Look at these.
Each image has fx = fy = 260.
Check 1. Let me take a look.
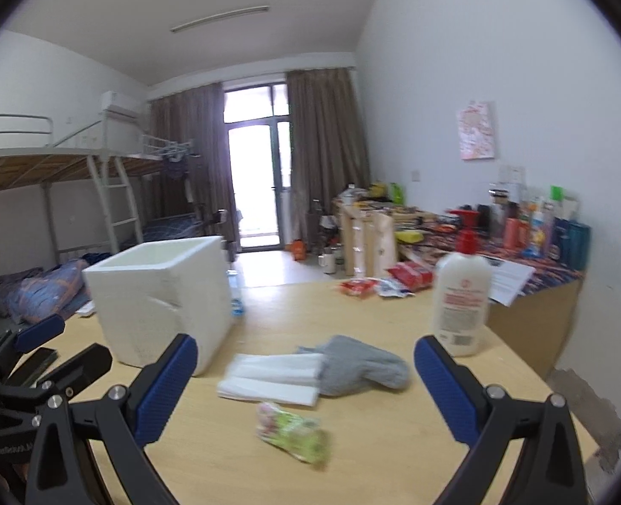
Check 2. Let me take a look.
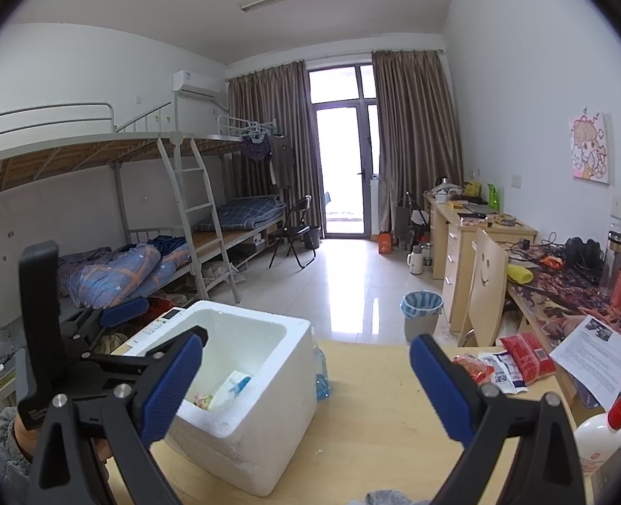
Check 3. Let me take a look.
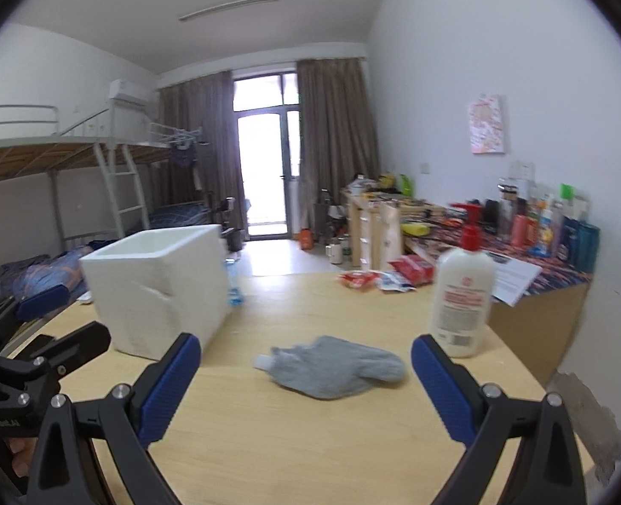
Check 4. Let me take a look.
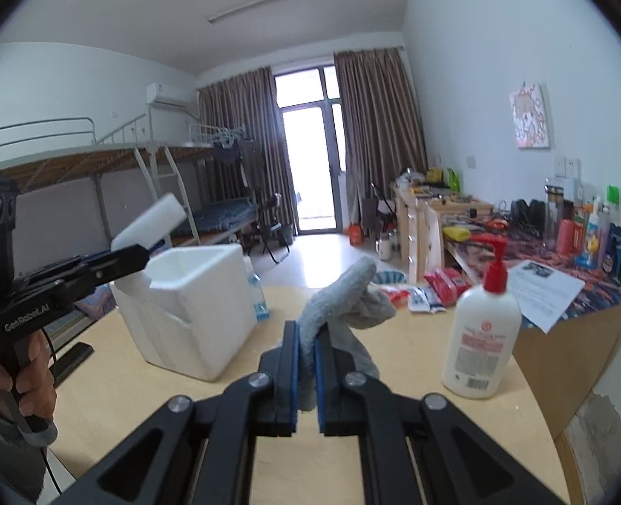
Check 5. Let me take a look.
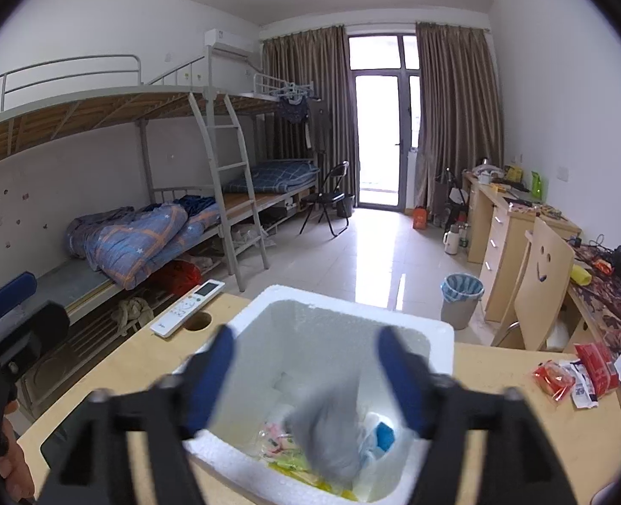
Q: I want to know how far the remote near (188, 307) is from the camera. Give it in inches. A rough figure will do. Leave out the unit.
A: 18
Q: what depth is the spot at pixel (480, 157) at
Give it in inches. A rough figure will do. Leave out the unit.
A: 103
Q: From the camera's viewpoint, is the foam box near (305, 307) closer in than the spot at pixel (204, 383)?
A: Nope.
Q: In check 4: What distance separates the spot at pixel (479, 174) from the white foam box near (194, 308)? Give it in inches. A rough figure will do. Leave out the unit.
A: 77
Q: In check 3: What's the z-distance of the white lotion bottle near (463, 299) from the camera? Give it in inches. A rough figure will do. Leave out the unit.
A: 11
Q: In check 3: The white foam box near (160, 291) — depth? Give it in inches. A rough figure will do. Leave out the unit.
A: 11
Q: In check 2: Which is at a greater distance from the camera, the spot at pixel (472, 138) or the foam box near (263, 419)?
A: spot at pixel (472, 138)
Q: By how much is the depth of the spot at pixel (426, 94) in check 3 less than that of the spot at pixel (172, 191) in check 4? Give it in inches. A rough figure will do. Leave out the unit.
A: 66
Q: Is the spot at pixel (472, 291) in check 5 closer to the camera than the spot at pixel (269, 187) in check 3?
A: Yep.
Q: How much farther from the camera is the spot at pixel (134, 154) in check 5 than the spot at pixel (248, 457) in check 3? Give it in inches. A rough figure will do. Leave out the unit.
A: 69
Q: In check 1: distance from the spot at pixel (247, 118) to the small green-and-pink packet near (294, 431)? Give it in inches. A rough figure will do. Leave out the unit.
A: 162
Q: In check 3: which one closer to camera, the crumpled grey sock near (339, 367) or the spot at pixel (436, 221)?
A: crumpled grey sock near (339, 367)
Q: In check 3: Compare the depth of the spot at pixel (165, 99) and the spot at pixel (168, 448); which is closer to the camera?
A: spot at pixel (168, 448)
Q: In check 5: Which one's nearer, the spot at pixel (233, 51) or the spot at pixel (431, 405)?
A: spot at pixel (431, 405)
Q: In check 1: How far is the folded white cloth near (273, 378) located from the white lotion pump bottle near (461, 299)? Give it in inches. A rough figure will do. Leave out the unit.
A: 10
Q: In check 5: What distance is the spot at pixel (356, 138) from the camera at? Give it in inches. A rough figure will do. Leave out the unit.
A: 129
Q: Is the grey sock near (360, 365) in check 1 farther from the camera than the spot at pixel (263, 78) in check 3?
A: Nope.
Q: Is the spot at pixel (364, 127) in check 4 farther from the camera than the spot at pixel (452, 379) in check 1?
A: Yep.
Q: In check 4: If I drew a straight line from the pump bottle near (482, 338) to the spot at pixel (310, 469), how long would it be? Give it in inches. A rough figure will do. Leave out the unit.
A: 9
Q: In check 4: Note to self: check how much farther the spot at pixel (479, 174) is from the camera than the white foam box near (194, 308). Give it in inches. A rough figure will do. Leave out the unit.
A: 49
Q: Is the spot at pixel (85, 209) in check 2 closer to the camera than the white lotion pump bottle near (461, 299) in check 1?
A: Nope.
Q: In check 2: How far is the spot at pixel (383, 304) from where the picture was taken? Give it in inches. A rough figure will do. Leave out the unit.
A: 79
